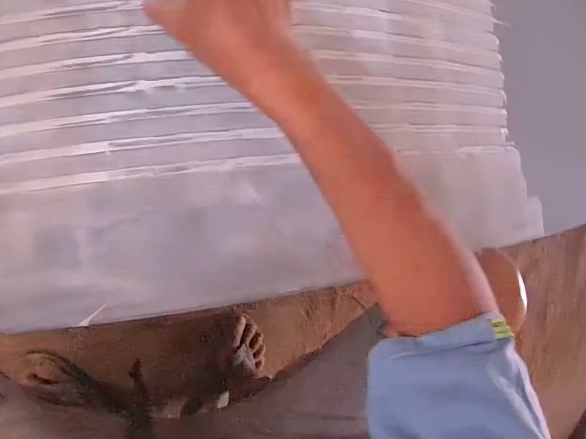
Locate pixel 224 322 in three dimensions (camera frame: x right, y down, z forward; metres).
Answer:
(-0.108, 0.165, 0.686)

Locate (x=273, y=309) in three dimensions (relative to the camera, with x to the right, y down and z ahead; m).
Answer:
(-0.031, 0.157, 0.764)

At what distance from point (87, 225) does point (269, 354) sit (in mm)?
532

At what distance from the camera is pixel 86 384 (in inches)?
23.88

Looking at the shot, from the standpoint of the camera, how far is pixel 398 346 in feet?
0.985

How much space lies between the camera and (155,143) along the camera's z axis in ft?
1.068

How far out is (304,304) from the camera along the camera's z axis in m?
0.790

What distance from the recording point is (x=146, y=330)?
0.639 metres

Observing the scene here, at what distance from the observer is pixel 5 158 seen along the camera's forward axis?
27.2cm

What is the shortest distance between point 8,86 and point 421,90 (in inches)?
15.11

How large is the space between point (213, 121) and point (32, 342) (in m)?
0.488

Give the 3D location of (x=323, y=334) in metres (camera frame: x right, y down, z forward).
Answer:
(0.063, 0.213, 0.810)

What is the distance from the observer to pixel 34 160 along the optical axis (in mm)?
285

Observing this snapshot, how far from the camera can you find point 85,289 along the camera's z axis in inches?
12.69

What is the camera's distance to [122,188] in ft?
1.051
